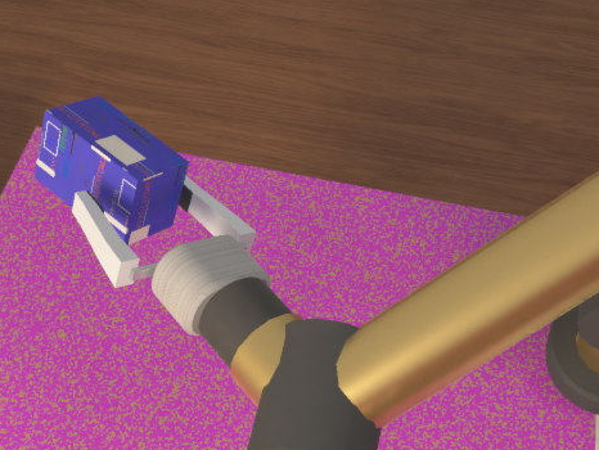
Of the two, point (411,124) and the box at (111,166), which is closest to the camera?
the box at (111,166)
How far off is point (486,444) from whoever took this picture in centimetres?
roughly 96.4 centimetres
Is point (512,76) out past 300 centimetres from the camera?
no
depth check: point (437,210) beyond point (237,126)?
no
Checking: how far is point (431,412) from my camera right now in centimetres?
roughly 98.8 centimetres
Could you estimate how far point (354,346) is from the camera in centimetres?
roughly 75.0 centimetres
